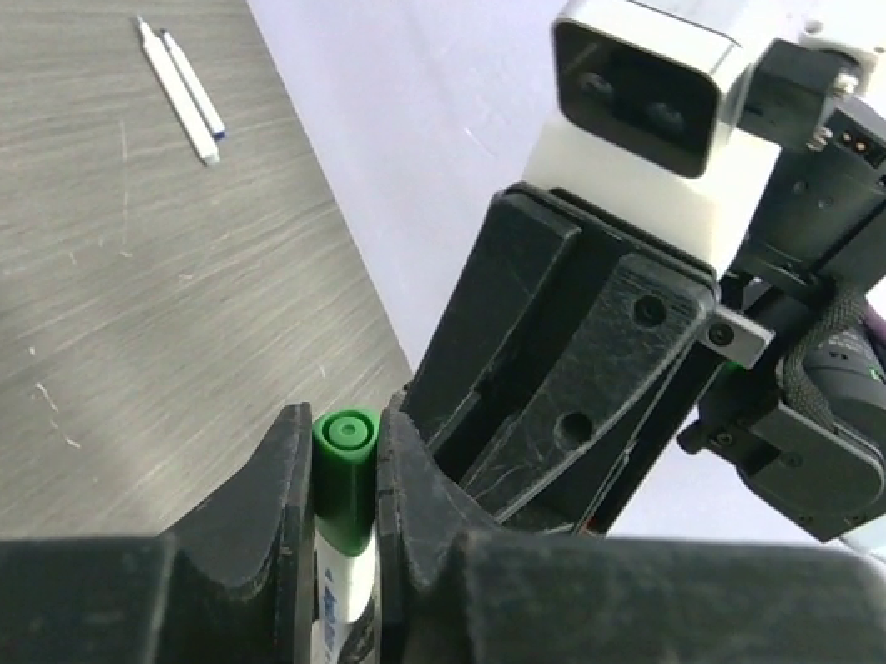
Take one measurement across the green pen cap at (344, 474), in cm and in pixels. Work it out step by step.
Physical size ≈ 2.7 cm
Edges: (341, 551), (347, 409)
Apparent size = √((347 − 341)² + (551 − 409)²) = 142 px
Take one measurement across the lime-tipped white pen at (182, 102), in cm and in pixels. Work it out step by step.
Physical size ≈ 11.1 cm
Edges: (138, 17), (214, 163)
Apparent size = √((214 − 138)² + (163 − 17)²) = 165 px
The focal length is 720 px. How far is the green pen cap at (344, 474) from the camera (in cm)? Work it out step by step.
Distance from the camera = focal length × physical size ÷ apparent size = 720 × 2.7 ÷ 142 = 13.7 cm
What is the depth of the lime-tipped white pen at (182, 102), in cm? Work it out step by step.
Distance from the camera = focal length × physical size ÷ apparent size = 720 × 11.1 ÷ 165 = 48.4 cm
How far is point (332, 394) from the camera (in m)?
0.572
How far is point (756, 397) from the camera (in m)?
0.236
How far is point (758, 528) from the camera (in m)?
0.676
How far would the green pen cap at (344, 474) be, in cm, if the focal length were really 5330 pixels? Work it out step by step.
Distance from the camera = focal length × physical size ÷ apparent size = 5330 × 2.7 ÷ 142 = 101.3 cm
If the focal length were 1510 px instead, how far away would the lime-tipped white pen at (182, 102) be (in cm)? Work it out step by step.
Distance from the camera = focal length × physical size ÷ apparent size = 1510 × 11.1 ÷ 165 = 101.6 cm
